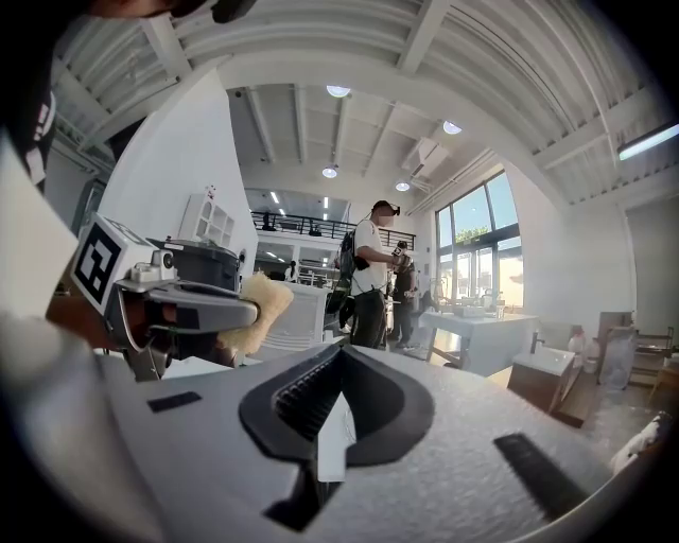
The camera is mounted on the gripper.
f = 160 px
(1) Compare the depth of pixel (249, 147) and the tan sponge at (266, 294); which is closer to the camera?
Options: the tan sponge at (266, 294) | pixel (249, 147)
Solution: the tan sponge at (266, 294)
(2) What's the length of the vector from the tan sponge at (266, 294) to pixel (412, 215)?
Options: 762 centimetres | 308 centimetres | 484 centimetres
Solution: 762 centimetres
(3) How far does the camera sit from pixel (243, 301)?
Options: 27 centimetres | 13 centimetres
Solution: 13 centimetres
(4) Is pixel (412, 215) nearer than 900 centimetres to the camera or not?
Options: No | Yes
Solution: Yes
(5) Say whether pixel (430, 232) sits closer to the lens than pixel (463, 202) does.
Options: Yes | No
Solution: No
